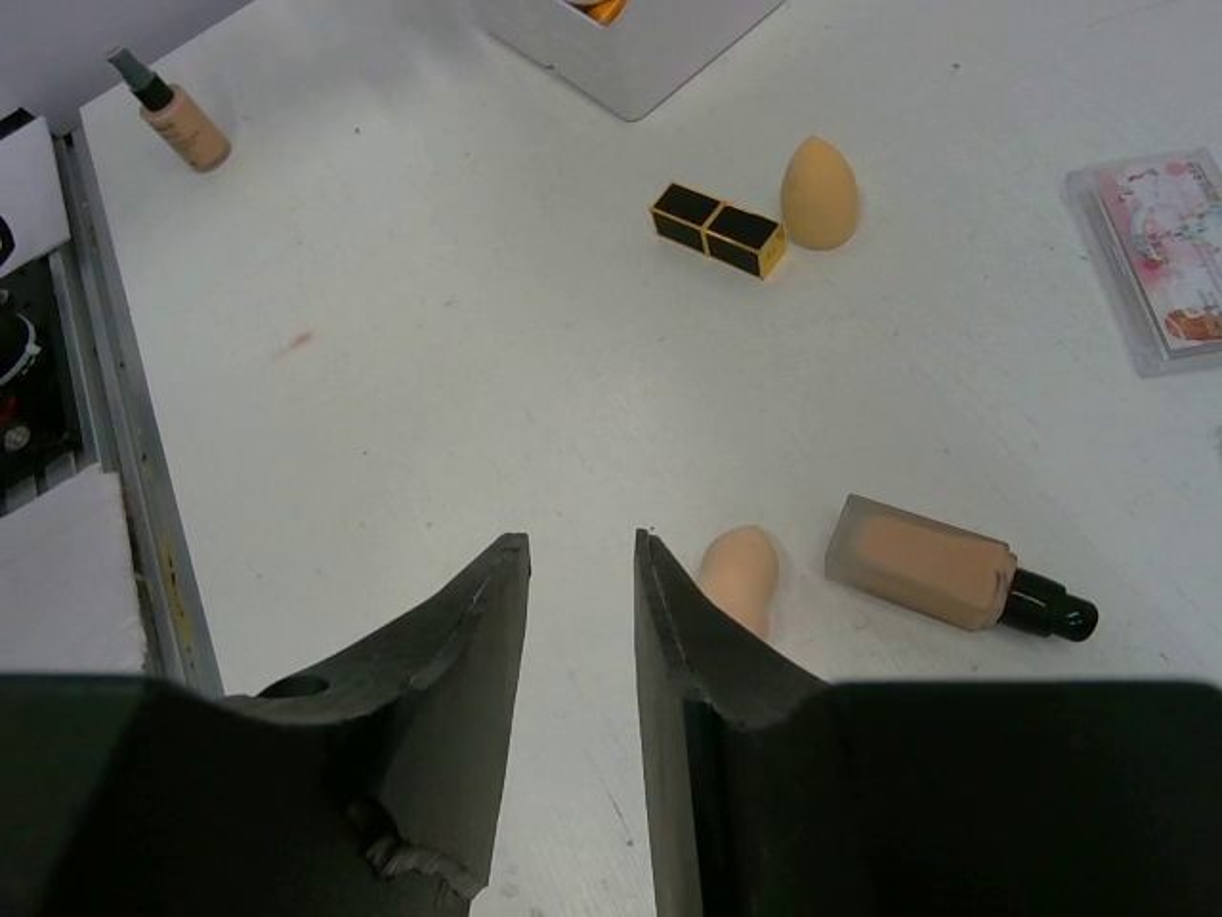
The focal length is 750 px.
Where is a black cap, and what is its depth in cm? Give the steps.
Pixel: (1041, 610)
Edge pixels: (1043, 634), (1061, 586)
Span in pixels = √((1061 - 1043)² + (634 - 586)²) = 51 px
Physical span ≈ 2.0 cm
Distance = focal length × physical span / span in pixels = 750 × 2.0 / 51 = 29.4 cm
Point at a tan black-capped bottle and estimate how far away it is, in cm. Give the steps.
Pixel: (172, 113)
Edge pixels: (148, 124), (182, 90)
Span in pixels = √((182 - 148)² + (124 - 90)²) = 48 px
Physical span ≈ 3.5 cm
Distance = focal length × physical span / span in pixels = 750 × 3.5 / 48 = 54.7 cm
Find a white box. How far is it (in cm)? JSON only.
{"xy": [631, 62], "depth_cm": 44.2}
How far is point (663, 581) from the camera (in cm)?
11.6
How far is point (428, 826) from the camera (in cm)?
6.8
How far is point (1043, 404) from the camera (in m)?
0.34
